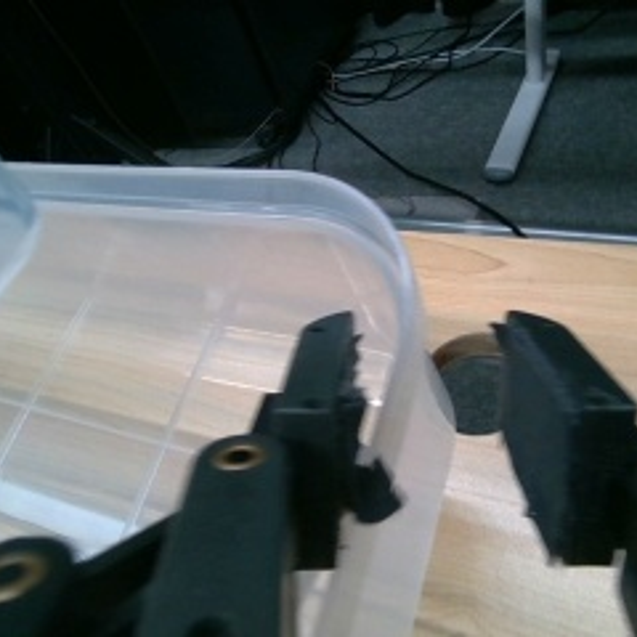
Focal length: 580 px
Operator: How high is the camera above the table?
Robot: 20.8 cm
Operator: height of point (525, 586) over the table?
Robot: 0.0 cm
